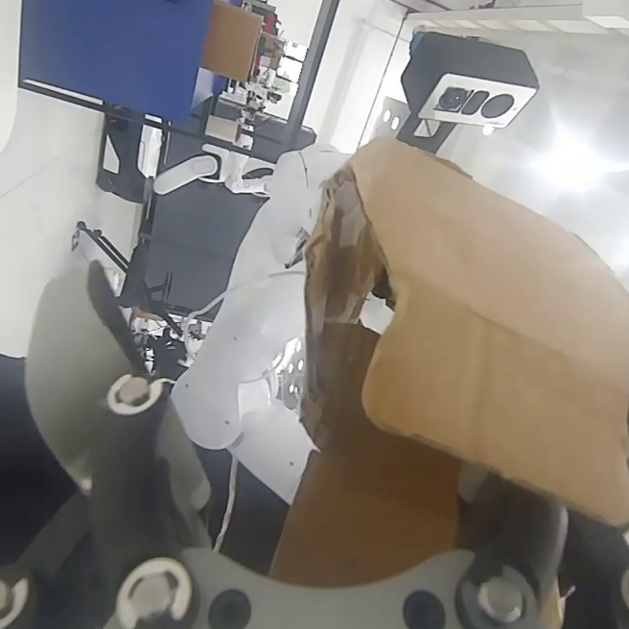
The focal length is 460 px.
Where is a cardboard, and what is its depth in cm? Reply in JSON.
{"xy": [232, 33], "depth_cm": 57.6}
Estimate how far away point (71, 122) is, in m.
2.44
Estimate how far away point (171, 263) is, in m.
4.27
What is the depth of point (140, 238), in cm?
390.2
